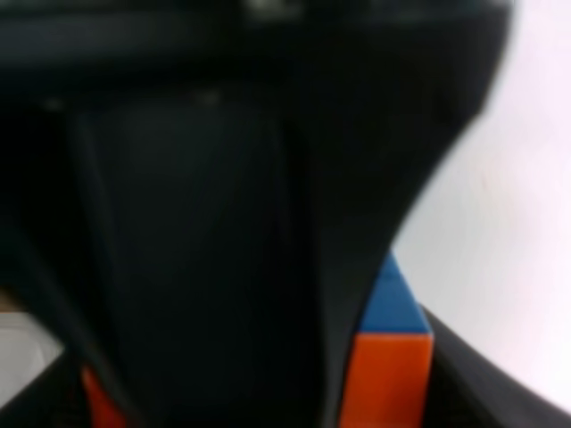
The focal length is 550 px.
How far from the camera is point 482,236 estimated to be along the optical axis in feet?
1.407

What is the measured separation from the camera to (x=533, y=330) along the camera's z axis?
0.402 m

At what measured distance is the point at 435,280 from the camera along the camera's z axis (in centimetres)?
41.5

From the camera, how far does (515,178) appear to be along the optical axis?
0.448m

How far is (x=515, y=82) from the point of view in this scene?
470mm

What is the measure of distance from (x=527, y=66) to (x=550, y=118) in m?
0.049

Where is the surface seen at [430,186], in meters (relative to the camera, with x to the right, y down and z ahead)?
(0.113, -0.031, 0.445)

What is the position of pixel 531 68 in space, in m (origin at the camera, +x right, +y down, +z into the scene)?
(0.205, -0.134, 0.471)

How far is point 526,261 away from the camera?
0.422 meters

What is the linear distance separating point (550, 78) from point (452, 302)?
21.5 centimetres

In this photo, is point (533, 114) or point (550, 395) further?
point (533, 114)

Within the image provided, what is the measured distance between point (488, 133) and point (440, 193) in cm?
7.0

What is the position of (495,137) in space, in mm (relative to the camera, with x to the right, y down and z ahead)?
(170, -73, 459)

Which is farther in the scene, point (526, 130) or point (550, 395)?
point (526, 130)

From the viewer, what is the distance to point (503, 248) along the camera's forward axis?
42.5cm

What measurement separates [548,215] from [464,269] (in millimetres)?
84

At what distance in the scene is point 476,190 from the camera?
1.455ft

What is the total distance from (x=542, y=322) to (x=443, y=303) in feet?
0.233

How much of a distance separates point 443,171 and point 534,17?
0.164 metres

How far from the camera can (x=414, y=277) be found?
0.416 meters
